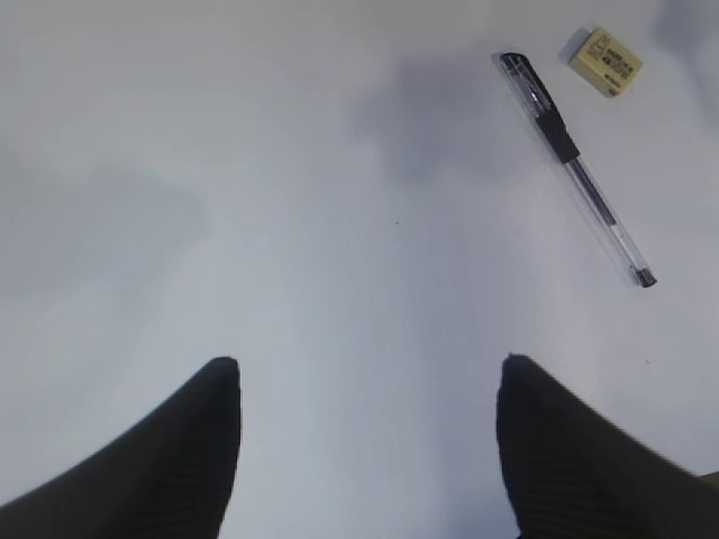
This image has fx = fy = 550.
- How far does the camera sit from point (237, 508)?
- about 29.8 cm
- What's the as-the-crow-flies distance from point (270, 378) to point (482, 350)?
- about 11.8 cm
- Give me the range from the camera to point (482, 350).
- about 30.7 cm
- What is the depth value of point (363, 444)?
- about 30.3 cm
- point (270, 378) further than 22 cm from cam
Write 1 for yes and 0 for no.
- 1
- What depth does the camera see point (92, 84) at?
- about 29.2 cm
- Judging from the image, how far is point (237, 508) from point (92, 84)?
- about 23.7 cm
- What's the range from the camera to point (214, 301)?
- about 29.7 cm
